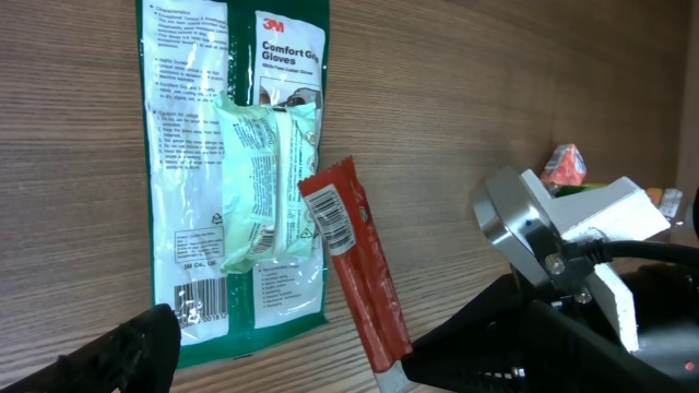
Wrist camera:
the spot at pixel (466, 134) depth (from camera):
0.40 m
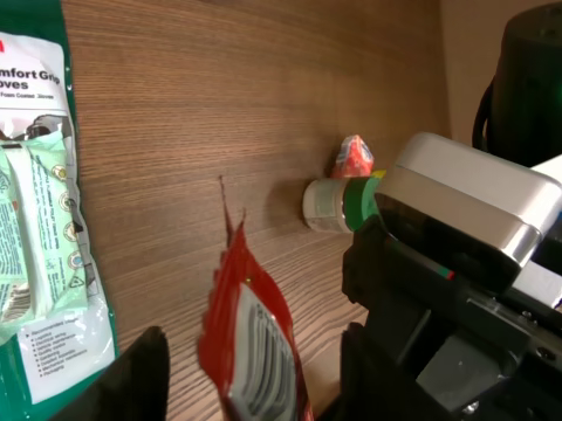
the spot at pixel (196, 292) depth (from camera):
0.35 m
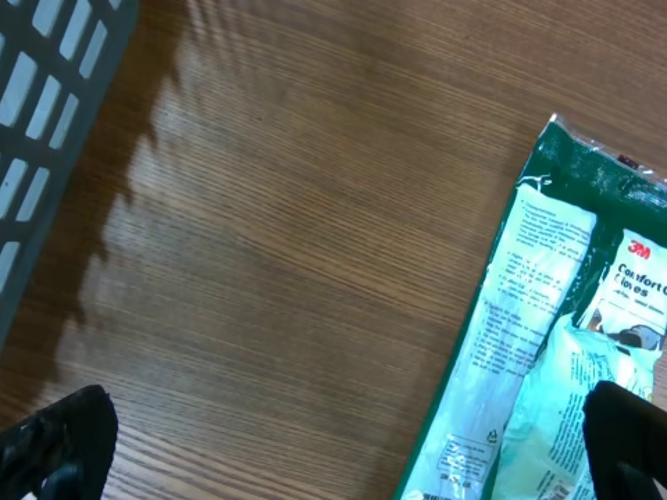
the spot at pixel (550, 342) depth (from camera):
0.26 m
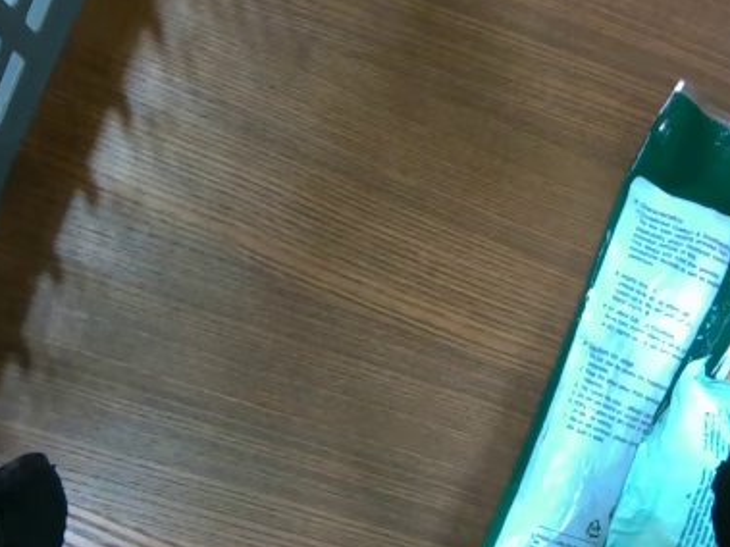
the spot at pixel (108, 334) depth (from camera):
0.27 m
